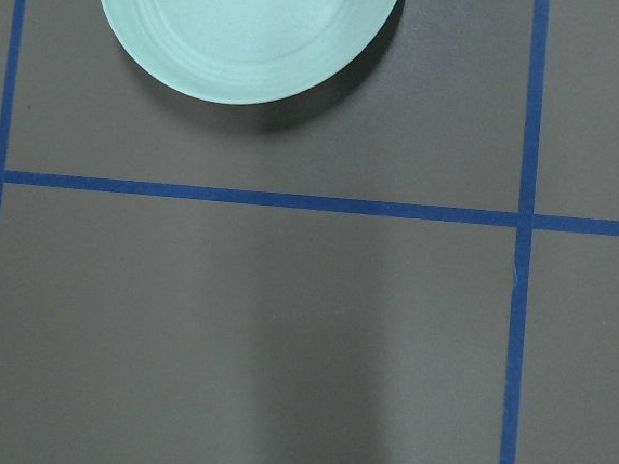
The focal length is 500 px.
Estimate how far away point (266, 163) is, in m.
0.379
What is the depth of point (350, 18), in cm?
36.3
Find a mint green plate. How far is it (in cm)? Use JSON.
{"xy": [231, 26], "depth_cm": 38.1}
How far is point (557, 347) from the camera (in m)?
0.341
